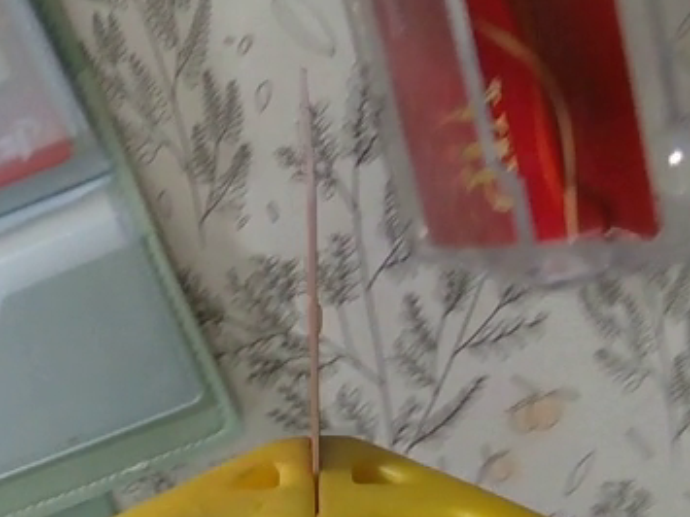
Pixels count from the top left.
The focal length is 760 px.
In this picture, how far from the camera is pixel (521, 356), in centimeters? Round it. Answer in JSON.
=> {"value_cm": 21}
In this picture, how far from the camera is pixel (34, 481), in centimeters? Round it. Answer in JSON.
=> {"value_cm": 20}
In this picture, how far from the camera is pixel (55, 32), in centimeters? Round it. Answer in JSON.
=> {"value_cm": 18}
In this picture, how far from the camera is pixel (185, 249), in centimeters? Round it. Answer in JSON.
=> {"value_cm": 19}
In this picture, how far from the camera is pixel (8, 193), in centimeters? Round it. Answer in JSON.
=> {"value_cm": 17}
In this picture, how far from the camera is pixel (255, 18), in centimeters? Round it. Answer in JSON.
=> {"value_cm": 18}
